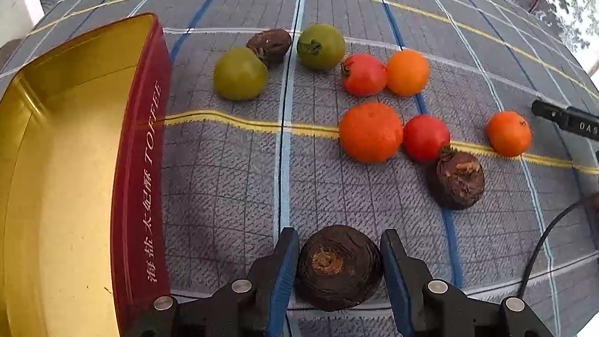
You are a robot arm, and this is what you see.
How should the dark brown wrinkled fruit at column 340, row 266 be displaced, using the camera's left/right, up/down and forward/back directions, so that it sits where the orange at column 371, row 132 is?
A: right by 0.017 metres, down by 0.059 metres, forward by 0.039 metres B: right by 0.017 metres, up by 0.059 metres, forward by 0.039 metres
B
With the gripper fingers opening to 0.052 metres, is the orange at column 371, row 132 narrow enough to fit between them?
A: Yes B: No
A
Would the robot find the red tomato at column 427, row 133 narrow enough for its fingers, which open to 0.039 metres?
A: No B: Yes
B
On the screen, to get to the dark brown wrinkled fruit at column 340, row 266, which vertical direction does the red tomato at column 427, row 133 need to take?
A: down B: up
A
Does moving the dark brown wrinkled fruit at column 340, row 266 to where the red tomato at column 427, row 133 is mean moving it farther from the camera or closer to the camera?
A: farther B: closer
A
